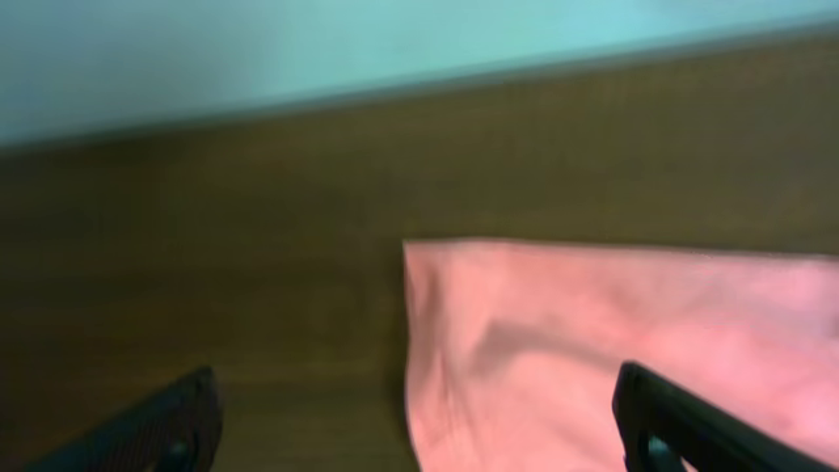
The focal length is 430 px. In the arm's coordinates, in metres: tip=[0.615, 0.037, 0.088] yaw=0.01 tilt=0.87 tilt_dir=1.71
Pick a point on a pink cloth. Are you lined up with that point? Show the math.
Pink cloth: at (534, 314)
Going straight down, the gripper lands at: (450, 400)
Offset right in the image ~ 0.037 m
Offset up in the image ~ 0.036 m
Image right, in the arm's axes = (cos(yaw), sin(yaw)) = (cos(0.01), sin(0.01)) = (1.000, 0.010)
Image up, in the arm's axes = (-sin(yaw), cos(yaw)) = (-0.010, 1.000)
Move = offset right * image right + offset up * image up = 0.037 * (1.000, 0.010) + 0.036 * (-0.010, 1.000) = (0.037, 0.036) m
Target = tip + move = (0.615, 0.037) + (0.037, 0.036) = (0.652, 0.073) m
Distance to move = sqrt(0.037**2 + 0.036**2) = 0.052 m
Lined up (within 0.02 m)? 0.052 >= 0.02, so no
